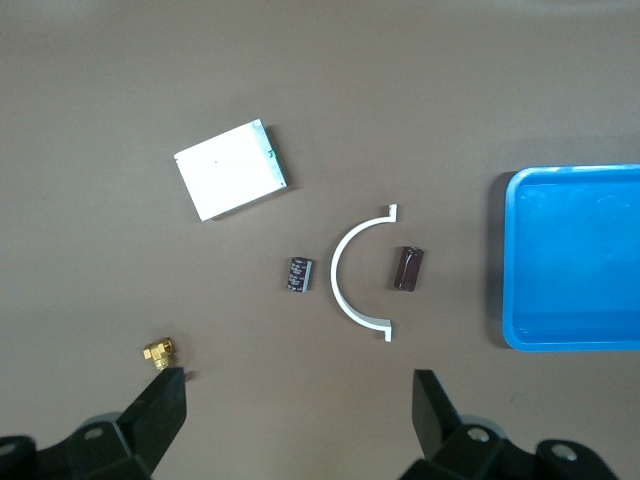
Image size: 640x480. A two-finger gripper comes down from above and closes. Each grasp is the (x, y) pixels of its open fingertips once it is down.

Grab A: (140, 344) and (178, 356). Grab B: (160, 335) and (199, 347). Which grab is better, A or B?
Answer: A

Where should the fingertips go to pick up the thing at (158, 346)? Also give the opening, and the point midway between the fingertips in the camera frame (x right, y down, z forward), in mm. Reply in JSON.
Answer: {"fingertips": [[148, 336], [174, 365]], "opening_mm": 61, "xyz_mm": [-251, 166, 599]}

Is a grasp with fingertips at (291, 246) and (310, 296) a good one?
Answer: Yes

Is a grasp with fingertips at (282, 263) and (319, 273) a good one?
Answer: Yes

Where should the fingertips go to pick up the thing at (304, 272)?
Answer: [[284, 269], [316, 275]]

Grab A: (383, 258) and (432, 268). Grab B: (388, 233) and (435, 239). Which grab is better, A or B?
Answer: A

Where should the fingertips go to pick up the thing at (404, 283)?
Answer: [[391, 263], [422, 271]]

